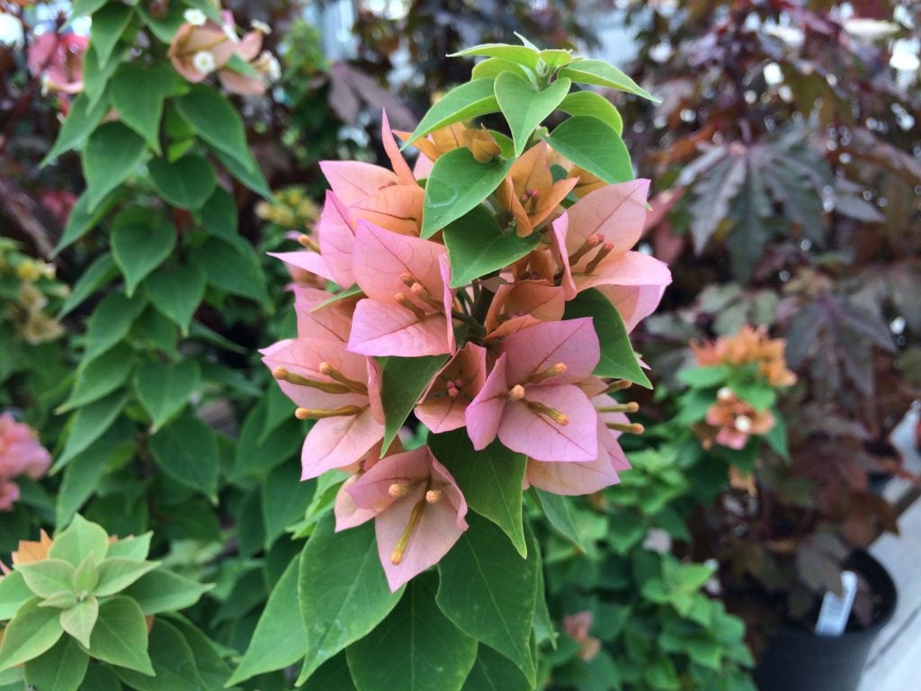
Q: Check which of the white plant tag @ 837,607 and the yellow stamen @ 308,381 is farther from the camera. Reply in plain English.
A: I think the white plant tag.
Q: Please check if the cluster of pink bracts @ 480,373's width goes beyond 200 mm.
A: no
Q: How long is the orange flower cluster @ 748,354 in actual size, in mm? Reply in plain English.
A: 69 mm, roughly.
